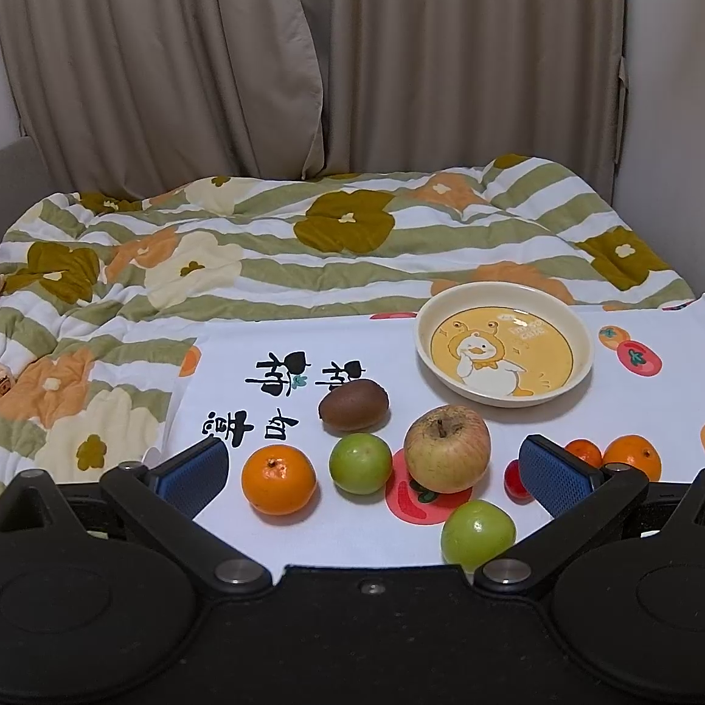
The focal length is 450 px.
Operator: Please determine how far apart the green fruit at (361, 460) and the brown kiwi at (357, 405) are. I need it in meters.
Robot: The direct distance between the green fruit at (361, 460) and the brown kiwi at (357, 405) works out to 0.071 meters.
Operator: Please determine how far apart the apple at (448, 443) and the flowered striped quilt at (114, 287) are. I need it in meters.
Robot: The direct distance between the apple at (448, 443) and the flowered striped quilt at (114, 287) works out to 0.967 meters.
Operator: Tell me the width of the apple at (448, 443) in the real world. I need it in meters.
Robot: The estimated width of the apple at (448, 443) is 0.069 meters.
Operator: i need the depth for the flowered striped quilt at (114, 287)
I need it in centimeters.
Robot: Seen from the camera, the flowered striped quilt at (114, 287) lies at a depth of 97.8 centimeters.
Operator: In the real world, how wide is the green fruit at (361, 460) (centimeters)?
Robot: The real width of the green fruit at (361, 460) is roughly 5.0 centimeters.
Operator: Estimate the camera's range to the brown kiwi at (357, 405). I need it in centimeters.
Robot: The z-distance from the camera to the brown kiwi at (357, 405) is 41.1 centimeters.
